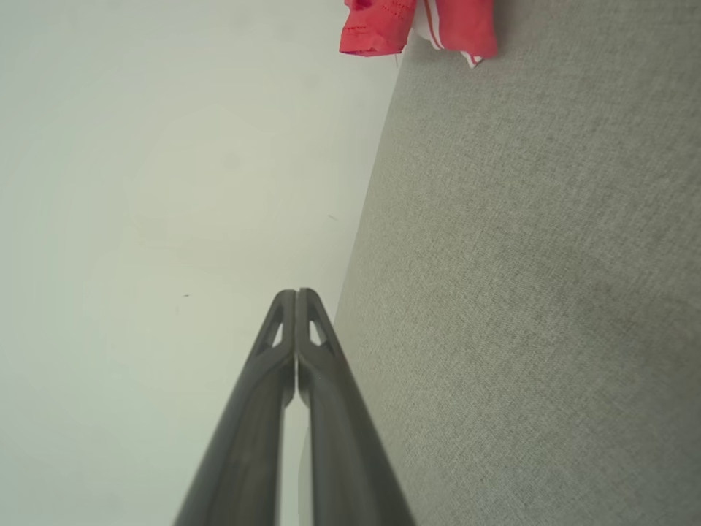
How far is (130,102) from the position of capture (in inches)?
19.88

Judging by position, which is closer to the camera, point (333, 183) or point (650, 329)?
point (650, 329)

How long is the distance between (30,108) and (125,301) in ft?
1.10

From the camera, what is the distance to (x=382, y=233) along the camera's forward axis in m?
0.38

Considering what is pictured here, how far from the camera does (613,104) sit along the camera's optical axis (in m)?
0.16

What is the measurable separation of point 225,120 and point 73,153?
0.794ft

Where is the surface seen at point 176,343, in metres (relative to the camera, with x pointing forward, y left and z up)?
(0.673, 0.350, -0.160)

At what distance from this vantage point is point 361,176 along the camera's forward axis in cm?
60.3

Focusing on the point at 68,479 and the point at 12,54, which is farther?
the point at 68,479

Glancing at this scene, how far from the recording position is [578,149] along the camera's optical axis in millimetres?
170

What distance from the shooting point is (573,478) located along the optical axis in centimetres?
15.0

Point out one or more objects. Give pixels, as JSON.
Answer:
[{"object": "garment", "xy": [419, 25]}]

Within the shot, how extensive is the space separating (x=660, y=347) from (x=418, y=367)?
15.4 cm

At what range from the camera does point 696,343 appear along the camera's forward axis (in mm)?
122

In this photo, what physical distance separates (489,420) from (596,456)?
0.06 meters

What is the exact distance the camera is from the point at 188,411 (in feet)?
2.45

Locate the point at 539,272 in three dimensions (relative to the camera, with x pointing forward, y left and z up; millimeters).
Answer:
(181, -88, -5)
